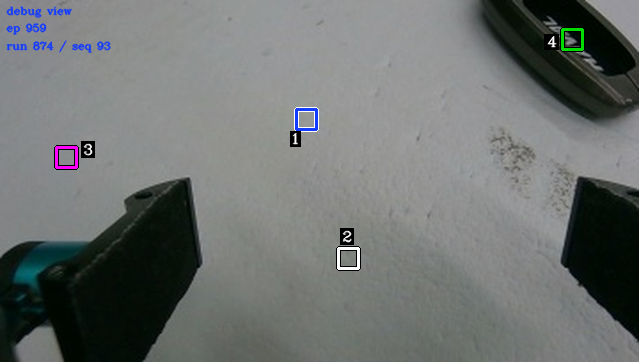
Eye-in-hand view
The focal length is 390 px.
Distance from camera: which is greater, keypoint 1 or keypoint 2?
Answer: keypoint 1
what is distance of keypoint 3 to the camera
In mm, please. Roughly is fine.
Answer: 150
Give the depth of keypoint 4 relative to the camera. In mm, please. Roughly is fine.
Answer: 159
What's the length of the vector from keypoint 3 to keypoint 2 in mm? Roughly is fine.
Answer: 114
